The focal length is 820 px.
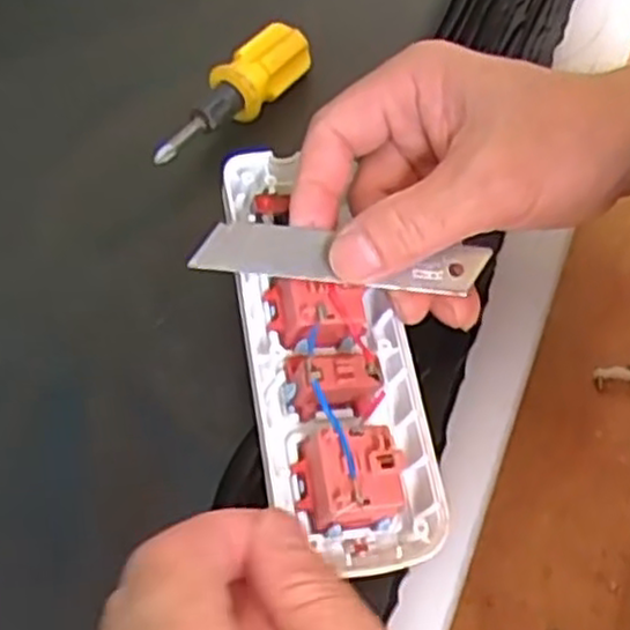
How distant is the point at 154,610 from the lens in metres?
0.177

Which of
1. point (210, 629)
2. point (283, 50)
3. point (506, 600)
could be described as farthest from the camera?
point (283, 50)

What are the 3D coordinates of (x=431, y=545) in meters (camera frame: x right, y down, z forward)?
(0.038, 0.075, 0.269)

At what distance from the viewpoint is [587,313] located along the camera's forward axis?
39.1 centimetres

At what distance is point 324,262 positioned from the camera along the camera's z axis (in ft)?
0.945

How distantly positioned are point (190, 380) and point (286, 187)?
0.086 metres

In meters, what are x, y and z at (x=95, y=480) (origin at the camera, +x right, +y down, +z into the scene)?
(-0.072, 0.054, 0.273)

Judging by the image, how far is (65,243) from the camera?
0.333 meters

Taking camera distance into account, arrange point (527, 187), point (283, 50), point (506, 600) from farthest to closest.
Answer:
1. point (283, 50)
2. point (506, 600)
3. point (527, 187)

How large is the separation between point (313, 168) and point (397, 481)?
111mm

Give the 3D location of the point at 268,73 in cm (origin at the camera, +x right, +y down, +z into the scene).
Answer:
(-2.1, -10.8, 36.6)

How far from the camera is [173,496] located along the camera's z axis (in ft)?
0.871

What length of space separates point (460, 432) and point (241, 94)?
0.571 feet

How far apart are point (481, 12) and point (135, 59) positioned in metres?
0.177

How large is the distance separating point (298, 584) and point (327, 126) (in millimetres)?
157

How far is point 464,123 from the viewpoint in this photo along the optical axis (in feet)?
0.898

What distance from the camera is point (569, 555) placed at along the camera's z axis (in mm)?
322

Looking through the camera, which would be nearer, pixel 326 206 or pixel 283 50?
pixel 326 206

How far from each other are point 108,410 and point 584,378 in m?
0.211

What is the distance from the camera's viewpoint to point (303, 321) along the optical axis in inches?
11.14

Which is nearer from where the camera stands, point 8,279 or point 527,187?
point 527,187

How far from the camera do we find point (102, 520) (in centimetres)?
26.4

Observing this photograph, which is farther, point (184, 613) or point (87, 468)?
point (87, 468)
